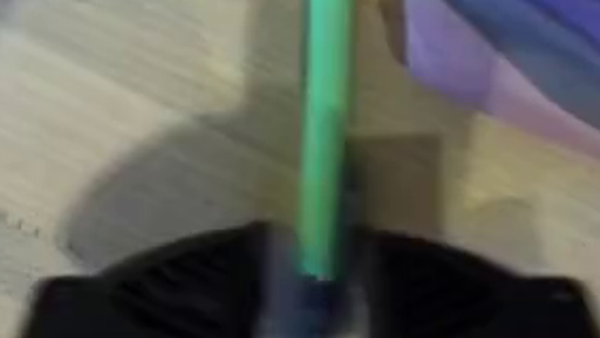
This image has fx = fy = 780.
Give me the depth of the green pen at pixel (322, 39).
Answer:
Roughly 18.6 centimetres from the viewpoint.
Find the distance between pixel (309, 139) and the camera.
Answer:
Pixel (309, 139) sits about 19.7 centimetres away.
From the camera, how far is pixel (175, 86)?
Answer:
Depth: 19.8 centimetres.
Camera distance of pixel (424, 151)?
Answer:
It's roughly 20.2 centimetres from the lens.
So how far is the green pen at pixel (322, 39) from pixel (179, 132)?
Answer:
Close to 4.5 centimetres.
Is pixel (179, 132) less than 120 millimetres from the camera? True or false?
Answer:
False
